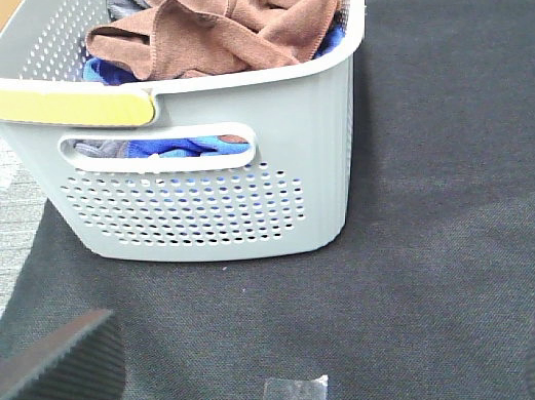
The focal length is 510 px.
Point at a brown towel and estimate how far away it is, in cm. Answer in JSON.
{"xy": [221, 30], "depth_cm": 43.4}
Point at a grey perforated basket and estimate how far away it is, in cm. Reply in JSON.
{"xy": [206, 203], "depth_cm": 36.1}
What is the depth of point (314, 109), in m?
0.307
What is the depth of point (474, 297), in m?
0.394
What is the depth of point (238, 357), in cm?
37.4
